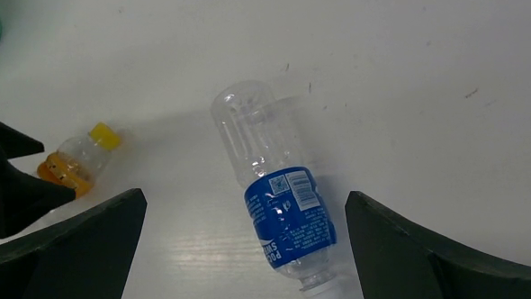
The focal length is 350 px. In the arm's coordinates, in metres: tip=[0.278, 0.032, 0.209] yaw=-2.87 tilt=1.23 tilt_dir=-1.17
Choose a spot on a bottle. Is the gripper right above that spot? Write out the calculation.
Bottle: pixel (288, 212)
Spot straight below the gripper: (312, 234)
Gap right in the image ≈ -0.016 m
Gap up in the image ≈ 0.017 m
Image right, in the arm's axes = (cos(yaw), sin(yaw)) = (cos(-2.87), sin(-2.87)) = (-0.963, -0.268)
Image up, in the arm's axes = (-sin(yaw), cos(yaw)) = (0.268, -0.963)
Move = gap right · image right + gap up · image up = -0.016 · (-0.963, -0.268) + 0.017 · (0.268, -0.963) = (0.020, -0.012) m
New position = tip + move = (0.278, 0.032) + (0.020, -0.012) = (0.298, 0.020) m
Length of the move = √(0.020² + (-0.012)²) = 0.023 m
Lined up (within 0.02 m)? 0.023 ≥ 0.02, so no
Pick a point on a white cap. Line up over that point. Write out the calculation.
White cap: pixel (324, 297)
Spot straight below the gripper: (312, 234)
Gap right in the image ≈ 0.004 m
Gap up in the image ≈ -0.046 m
Image right, in the arm's axes = (cos(yaw), sin(yaw)) = (cos(-2.87), sin(-2.87)) = (-0.963, -0.268)
Image up, in the arm's axes = (-sin(yaw), cos(yaw)) = (0.268, -0.963)
Move = gap right · image right + gap up · image up = 0.004 · (-0.963, -0.268) + (-0.046) · (0.268, -0.963) = (-0.016, 0.043) m
New position = tip + move = (0.278, 0.032) + (-0.016, 0.043) = (0.262, 0.075) m
Length of the move = √((-0.016)² + 0.043²) = 0.046 m
Lined up to begin with (within 0.02 m)? 0.046 ≥ 0.02, so no
